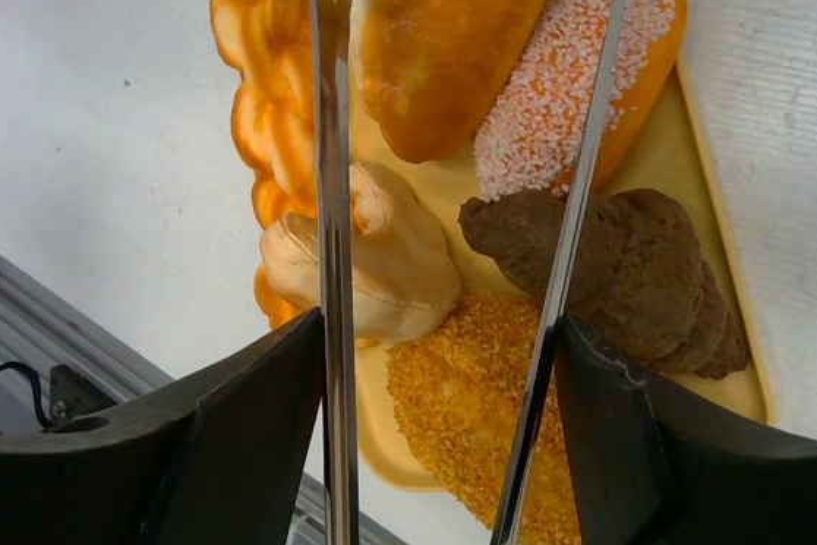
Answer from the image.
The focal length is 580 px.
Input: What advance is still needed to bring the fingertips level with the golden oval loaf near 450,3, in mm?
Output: About 97 mm, forward only.
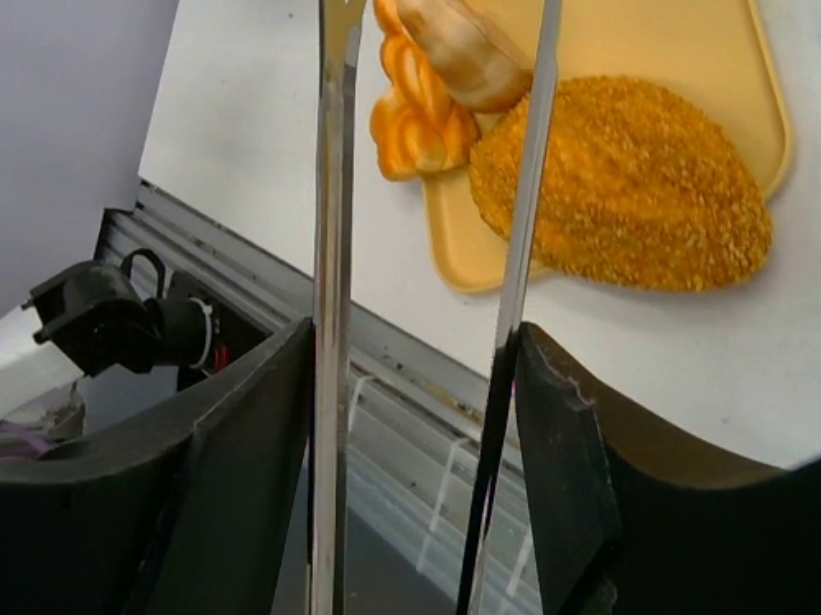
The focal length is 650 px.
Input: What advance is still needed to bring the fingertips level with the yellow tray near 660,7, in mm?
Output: About 242 mm, forward only.
